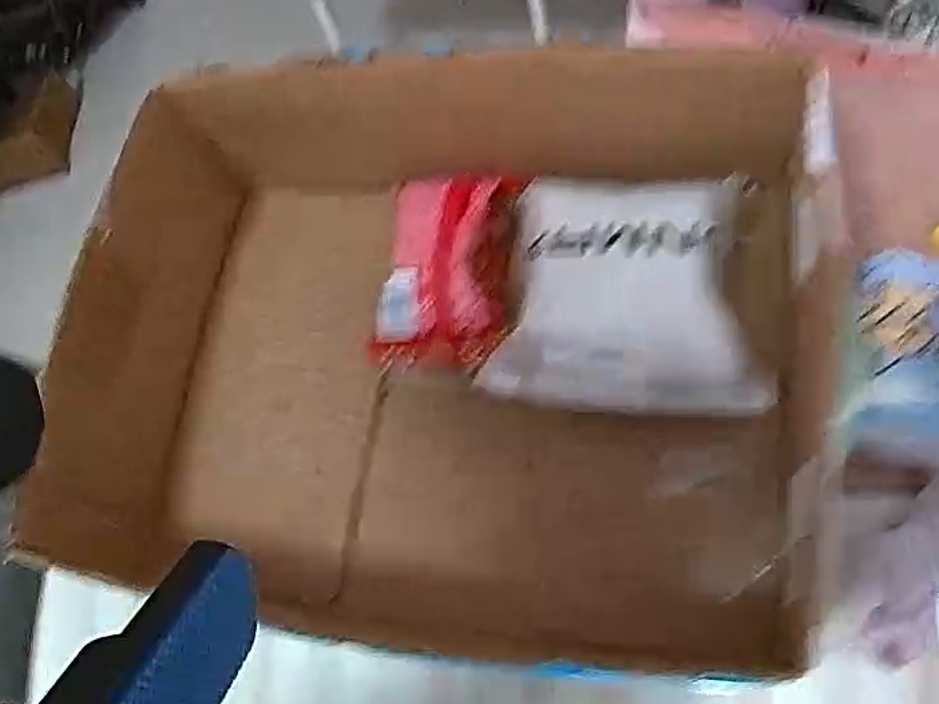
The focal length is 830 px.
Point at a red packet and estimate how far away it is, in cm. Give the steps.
Position in the image: (436, 276)
Endpoints: (438, 364), (455, 177)
Size in the image = sqrt((455 - 438)**2 + (364 - 177)**2) = 188 px
Actual size ~ 9.3 cm
Distance = focal length * actual size / size in the image = 830 * 9.3 / 188 = 41.1 cm
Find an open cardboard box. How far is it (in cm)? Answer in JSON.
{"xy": [282, 423], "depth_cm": 39.7}
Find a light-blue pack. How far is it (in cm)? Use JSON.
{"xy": [918, 343], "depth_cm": 34.1}
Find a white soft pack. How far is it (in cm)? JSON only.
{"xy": [630, 296], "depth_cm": 34.3}
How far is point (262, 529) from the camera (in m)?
0.38
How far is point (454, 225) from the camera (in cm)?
39.5
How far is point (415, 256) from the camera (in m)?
0.39
